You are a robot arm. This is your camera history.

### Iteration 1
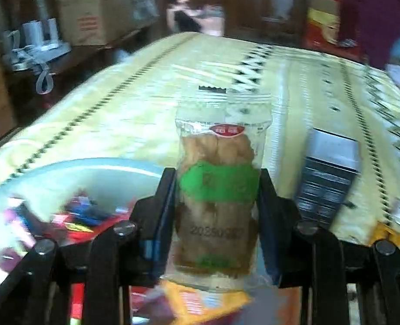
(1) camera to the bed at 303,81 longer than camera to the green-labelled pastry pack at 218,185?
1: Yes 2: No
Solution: 1
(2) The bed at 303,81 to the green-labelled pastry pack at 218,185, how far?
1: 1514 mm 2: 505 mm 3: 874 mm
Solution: 3

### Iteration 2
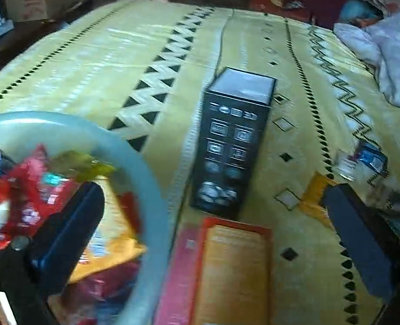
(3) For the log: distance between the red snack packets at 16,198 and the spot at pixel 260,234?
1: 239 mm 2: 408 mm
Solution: 1
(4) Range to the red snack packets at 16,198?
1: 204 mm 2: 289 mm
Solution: 1
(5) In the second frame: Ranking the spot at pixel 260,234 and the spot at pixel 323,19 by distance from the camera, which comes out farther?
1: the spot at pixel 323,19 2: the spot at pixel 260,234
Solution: 1
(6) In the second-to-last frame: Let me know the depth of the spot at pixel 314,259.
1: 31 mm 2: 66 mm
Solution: 2
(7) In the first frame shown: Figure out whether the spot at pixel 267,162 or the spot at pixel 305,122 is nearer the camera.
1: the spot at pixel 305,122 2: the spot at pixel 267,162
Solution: 2
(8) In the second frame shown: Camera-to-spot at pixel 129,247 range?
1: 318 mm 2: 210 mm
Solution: 2
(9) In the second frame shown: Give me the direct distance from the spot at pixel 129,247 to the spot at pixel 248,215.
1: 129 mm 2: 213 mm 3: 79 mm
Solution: 2
